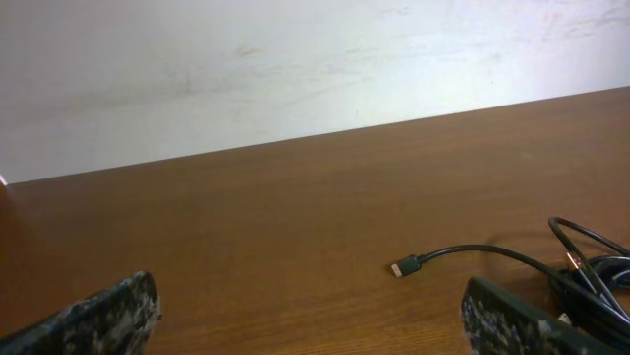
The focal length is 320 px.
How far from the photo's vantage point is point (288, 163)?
54.5 centimetres

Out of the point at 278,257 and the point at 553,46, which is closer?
the point at 278,257

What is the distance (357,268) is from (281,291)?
80mm

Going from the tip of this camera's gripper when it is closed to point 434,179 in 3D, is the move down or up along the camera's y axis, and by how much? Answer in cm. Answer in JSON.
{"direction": "up", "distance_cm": 3.1}

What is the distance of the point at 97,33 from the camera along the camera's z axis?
0.513 metres

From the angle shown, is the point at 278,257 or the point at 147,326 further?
the point at 278,257

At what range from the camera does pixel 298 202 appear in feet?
1.441

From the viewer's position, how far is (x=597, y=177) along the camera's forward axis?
40.2 cm

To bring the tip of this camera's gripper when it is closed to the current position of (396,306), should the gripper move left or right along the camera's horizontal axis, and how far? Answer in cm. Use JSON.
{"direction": "right", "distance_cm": 7.2}

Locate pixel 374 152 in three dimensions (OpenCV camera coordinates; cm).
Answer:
(9.8, -4.3, 53.8)

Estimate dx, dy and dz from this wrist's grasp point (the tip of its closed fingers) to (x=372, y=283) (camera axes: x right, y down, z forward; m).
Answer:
(0.055, 0.067, 0.210)

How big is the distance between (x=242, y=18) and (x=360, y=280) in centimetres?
44.9

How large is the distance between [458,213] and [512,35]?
0.401 m

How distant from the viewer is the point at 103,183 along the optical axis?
1.872ft

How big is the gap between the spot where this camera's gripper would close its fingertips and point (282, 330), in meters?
0.205

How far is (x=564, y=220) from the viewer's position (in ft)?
1.097

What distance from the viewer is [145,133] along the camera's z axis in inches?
23.63

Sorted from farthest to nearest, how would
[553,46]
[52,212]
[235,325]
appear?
[553,46], [52,212], [235,325]

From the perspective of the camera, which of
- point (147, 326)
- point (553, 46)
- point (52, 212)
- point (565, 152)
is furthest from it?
point (553, 46)

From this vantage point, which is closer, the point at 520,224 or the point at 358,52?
the point at 520,224

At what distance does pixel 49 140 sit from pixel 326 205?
1.796 feet

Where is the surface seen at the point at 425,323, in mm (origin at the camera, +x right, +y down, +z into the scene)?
(91, 120, 263)

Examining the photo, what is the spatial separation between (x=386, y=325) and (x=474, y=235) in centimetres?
15.0

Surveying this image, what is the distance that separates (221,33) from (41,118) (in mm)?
366

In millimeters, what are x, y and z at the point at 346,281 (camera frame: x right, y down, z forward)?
(30, 101, 312)

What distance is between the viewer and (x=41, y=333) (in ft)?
0.194

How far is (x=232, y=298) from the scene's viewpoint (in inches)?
12.25
